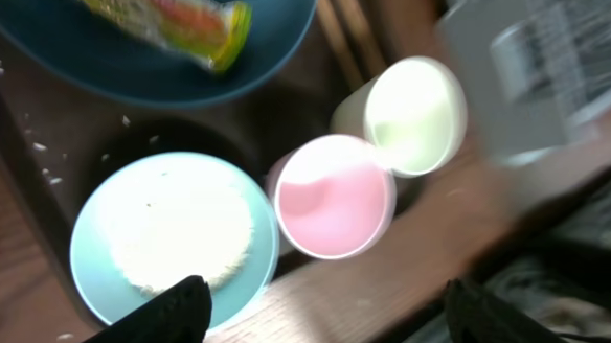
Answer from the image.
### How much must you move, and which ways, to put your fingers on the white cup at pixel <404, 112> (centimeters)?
right: 5.2 / up: 1.0 / forward: 15.1

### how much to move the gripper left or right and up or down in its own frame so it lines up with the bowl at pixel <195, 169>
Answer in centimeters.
left: 8.6 / down: 2.3

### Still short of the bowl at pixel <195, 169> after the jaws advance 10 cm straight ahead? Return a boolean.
true

